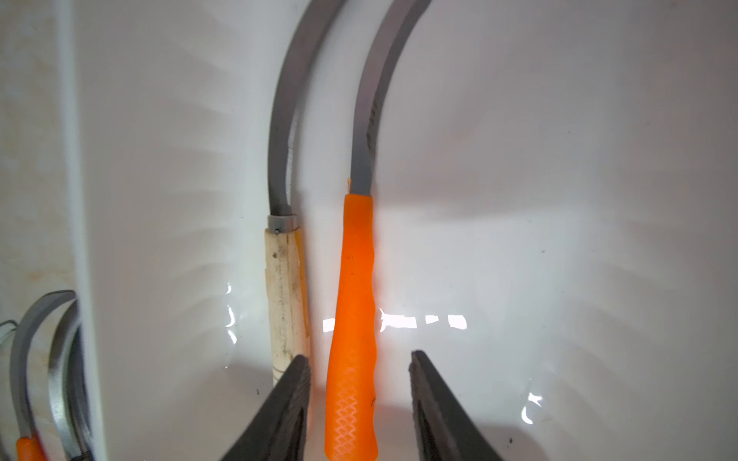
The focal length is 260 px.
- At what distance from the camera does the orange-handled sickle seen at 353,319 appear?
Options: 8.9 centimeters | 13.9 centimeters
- 13.9 centimeters
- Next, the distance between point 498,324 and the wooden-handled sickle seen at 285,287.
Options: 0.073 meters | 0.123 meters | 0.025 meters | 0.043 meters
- 0.123 meters
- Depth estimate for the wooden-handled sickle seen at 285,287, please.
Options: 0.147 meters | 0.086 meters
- 0.147 meters
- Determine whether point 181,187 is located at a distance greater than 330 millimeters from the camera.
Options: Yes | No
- No
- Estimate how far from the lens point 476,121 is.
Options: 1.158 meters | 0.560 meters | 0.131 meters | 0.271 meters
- 0.131 meters
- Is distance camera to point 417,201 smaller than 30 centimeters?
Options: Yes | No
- Yes
